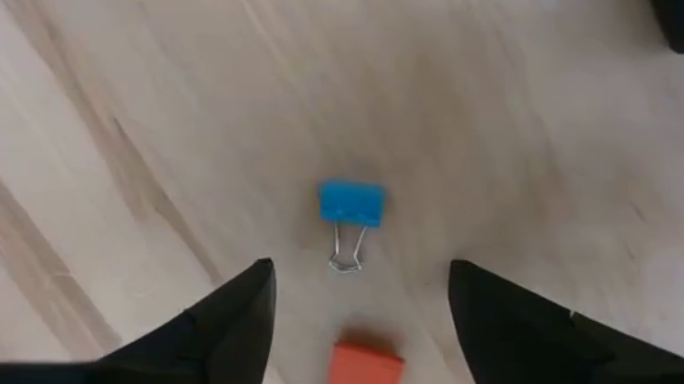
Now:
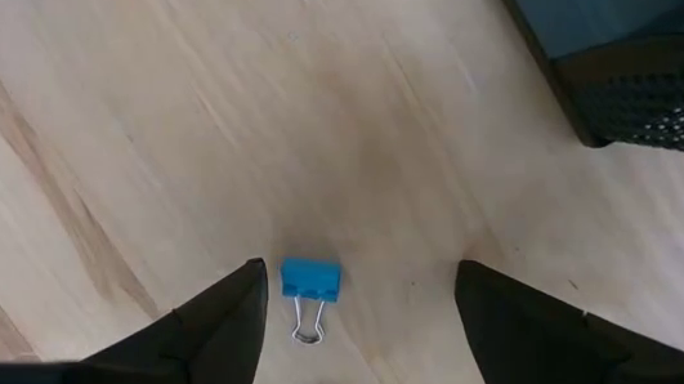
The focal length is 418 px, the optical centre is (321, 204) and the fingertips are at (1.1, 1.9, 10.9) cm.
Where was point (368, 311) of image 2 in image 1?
[412, 238]
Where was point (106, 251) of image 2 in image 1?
[140, 173]
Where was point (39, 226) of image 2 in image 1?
[73, 146]
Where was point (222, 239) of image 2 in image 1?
[259, 159]
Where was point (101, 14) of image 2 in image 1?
out of view
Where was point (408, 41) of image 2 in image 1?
out of view
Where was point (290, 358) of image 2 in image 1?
[325, 287]
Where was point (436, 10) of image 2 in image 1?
out of view
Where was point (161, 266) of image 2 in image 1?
[197, 189]
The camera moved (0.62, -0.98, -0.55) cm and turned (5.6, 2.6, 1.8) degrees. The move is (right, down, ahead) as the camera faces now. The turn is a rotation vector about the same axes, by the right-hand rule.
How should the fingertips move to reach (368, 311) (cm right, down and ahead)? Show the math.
In image 1: (412, 238)
Lens distortion: small
With the camera's turn undone = (412, 238) rotated by (-5.6, -2.6, -1.8) degrees = (395, 276)
Shift in y = 276 - 311 = -35 px
Pixels from centre = 276 - 204 = 72 px
Depth = (focal length * move down - pixels from centre * move ahead) / shift = (418 * (-0.98) - 72 * (-0.55)) / (-35) = (-409.64 - (-39.6)) / (-35) = -370.04 / (-35) = 10.6 cm
Right of the camera = (x - centre x) * depth / focal length = (368 - 321) * 10.6 / 418 = 1.2 cm
Down from the camera = (y - centre y) * depth / focal length = (311 - 204) * 10.6 / 418 = 2.7 cm
Offset = (right, down, depth) - fingertips = (1.2, 2.7, 10.6) - (1.1, 1.9, 10.9) = (0.1, 0.8, -0.3) cm
Would the fingertips close on that exact spot? yes
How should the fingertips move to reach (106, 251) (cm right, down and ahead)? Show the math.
In image 1: (140, 173)
Lens distortion: small
With the camera's turn undone = (140, 173) rotated by (-5.6, -2.6, -1.8) degrees = (117, 220)
Shift in y = 220 - 251 = -31 px
Pixels from centre = 220 - 204 = 16 px
Depth = (focal length * move down - pixels from centre * move ahead) / shift = (418 * (-0.98) - 16 * (-0.55)) / (-31) = (-409.64 - (-8.8)) / (-31) = -400.84 / (-31) = 12.9 cm
Right of the camera = (x - centre x) * depth / focal length = (106 - 321) * 12.9 / 418 = -6.6 cm
Down from the camera = (y - centre y) * depth / focal length = (251 - 204) * 12.9 / 418 = 1.5 cm
Offset = (right, down, depth) - fingertips = (-6.6, 1.5, 12.9) - (1.1, 1.9, 10.9) = (-7.7, -0.4, 2.0) cm
Would the fingertips close on that exact spot? no
